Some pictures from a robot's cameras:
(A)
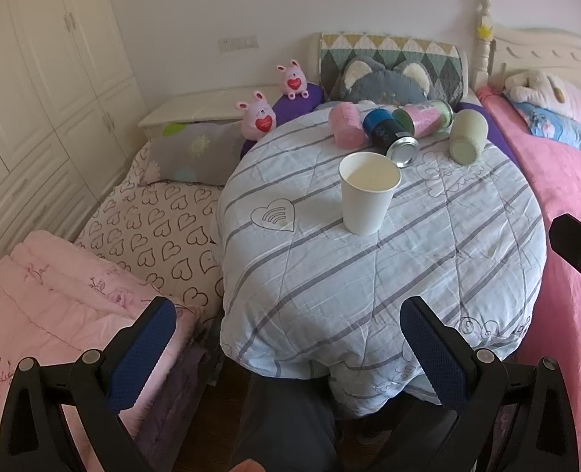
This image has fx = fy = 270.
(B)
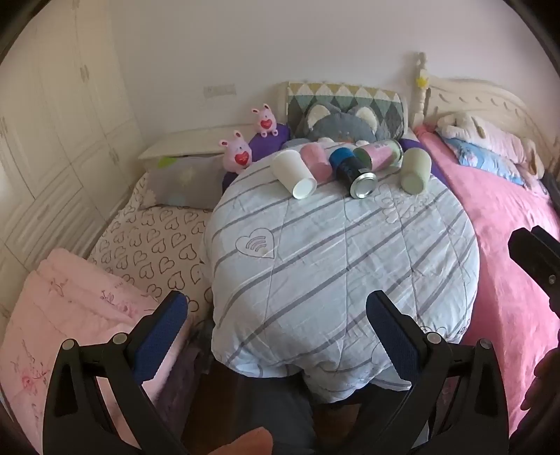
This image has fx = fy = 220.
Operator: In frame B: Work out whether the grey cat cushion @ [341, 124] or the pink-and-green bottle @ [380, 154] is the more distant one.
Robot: The grey cat cushion
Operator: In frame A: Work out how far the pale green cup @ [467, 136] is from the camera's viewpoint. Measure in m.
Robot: 0.375 metres
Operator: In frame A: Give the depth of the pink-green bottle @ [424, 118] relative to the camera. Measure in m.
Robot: 0.433 metres
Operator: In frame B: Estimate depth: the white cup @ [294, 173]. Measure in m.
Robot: 0.398 metres
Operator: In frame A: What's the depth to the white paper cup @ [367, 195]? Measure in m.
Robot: 0.278 metres
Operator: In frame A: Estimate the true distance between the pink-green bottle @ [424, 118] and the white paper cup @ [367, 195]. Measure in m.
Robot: 0.292 metres
